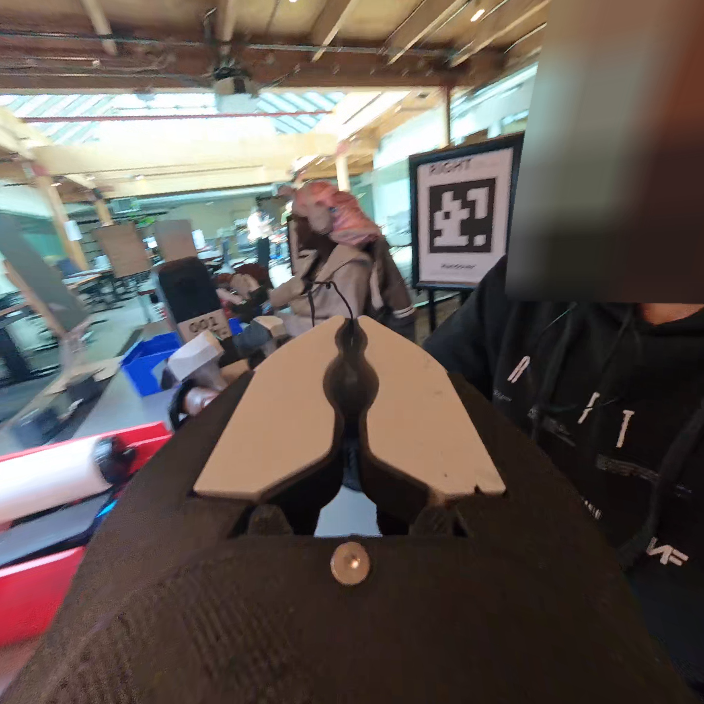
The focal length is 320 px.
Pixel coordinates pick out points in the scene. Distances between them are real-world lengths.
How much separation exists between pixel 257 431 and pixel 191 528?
0.023 metres

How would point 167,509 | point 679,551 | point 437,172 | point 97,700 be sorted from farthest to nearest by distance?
point 437,172, point 679,551, point 167,509, point 97,700

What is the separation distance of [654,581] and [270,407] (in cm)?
34.7

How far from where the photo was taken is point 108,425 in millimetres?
711

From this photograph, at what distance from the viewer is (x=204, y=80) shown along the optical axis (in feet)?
12.950

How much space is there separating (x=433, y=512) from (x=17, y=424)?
35.74 inches

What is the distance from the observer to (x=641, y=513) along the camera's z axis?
0.269 metres

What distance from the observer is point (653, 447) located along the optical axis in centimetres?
26.8

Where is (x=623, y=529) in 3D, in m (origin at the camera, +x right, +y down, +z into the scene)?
(0.231, 0.150, 0.280)

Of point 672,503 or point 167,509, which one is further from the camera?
point 672,503

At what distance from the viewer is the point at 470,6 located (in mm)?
3916

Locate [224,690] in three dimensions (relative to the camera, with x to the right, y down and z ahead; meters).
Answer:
(-0.015, 0.040, 0.040)

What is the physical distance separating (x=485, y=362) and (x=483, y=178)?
44.7cm

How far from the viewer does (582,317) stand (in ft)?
1.065

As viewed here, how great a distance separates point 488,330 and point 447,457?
381mm

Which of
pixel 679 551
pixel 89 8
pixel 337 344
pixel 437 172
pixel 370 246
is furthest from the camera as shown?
pixel 89 8

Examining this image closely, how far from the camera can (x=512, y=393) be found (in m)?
0.383

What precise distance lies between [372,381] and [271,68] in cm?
560.0

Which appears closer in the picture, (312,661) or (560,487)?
(312,661)

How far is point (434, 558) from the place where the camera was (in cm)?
5.2

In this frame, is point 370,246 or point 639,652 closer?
point 639,652

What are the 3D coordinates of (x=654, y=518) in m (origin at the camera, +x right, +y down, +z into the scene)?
(0.241, 0.132, 0.261)

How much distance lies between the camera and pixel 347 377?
0.706 feet
